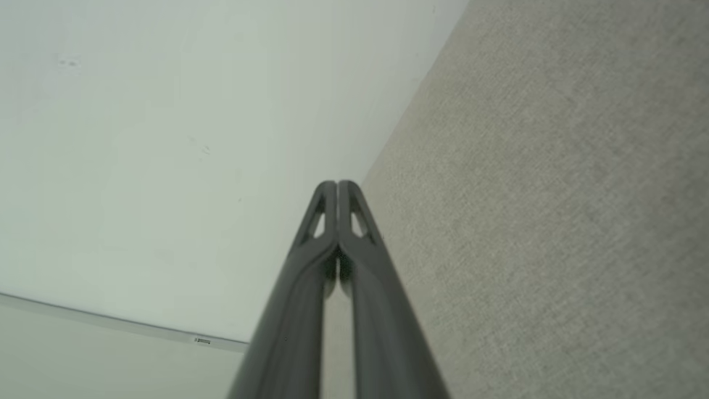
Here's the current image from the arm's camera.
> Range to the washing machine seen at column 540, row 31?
I'd need a view that shows the washing machine, and this one doesn't.
> Where in the image do you see the small label, and how far from the camera (in inches)?
column 201, row 340, 43.5 in
> Measure the straight-line distance from the spot at column 94, row 286 to the spot at column 557, row 277.
I get 44.0 in.
> Any pale strip in view?
Yes
> Can you tell how far the spot at column 445, row 239 is from the camera?
Close to 10.3 in.
